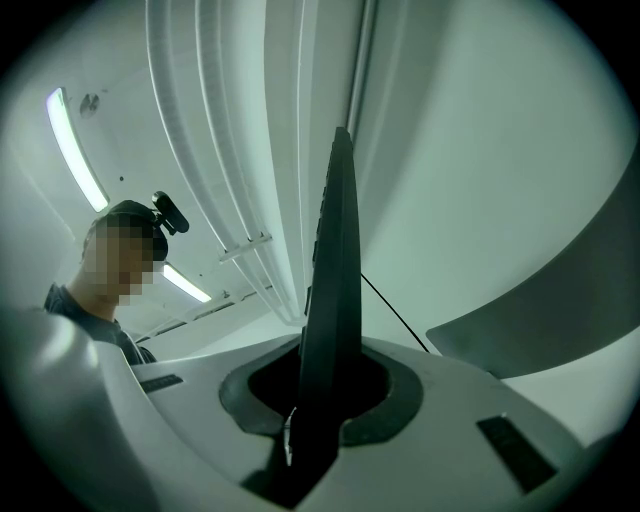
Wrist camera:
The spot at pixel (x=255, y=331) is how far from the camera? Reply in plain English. That's 2385 millimeters.
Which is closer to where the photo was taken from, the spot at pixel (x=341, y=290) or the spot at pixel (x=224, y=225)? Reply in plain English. The spot at pixel (x=341, y=290).
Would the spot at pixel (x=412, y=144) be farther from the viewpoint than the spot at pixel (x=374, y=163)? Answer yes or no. no
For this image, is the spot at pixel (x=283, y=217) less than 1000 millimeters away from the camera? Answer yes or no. yes
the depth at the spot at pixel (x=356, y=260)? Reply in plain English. 91 millimeters or so.
